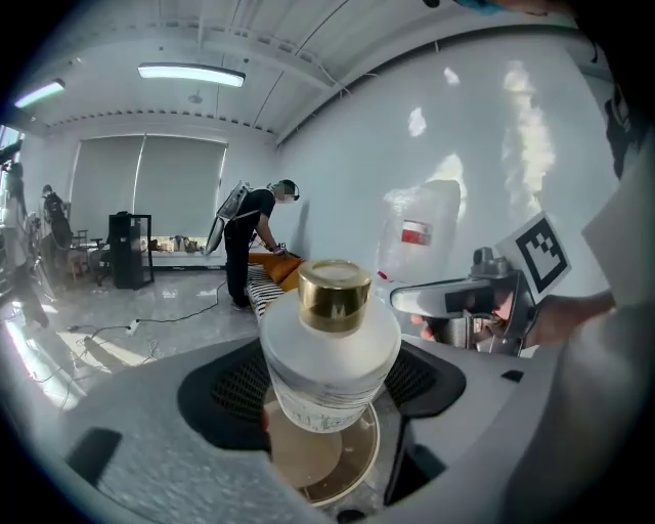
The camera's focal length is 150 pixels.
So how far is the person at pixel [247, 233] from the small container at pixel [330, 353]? 165.5 centimeters.
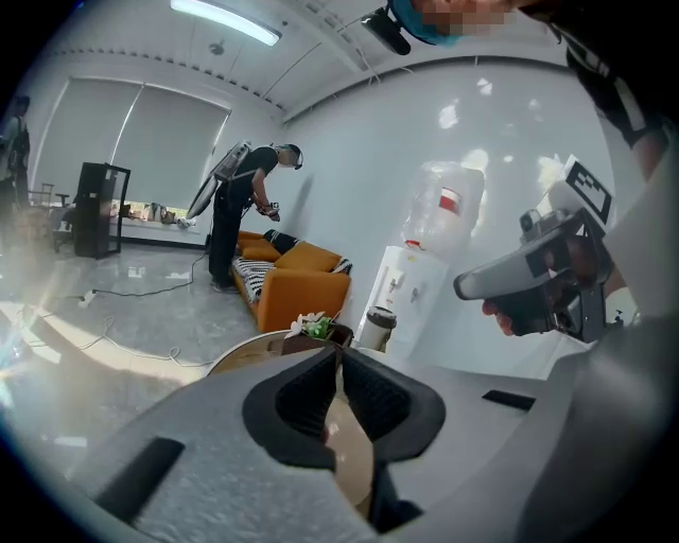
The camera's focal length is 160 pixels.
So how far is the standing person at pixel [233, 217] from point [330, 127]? 160.1 centimeters.
